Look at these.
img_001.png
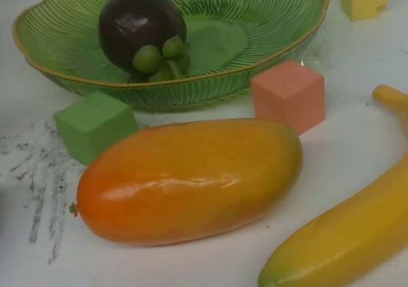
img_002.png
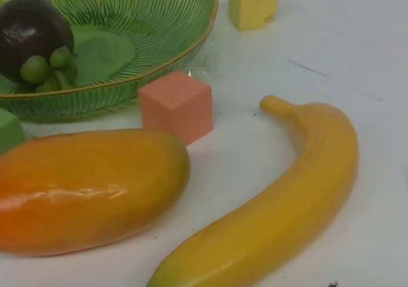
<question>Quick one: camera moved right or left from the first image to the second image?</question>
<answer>Right</answer>
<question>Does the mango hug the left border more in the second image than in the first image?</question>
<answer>Yes</answer>
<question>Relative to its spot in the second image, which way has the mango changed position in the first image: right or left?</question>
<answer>Right</answer>
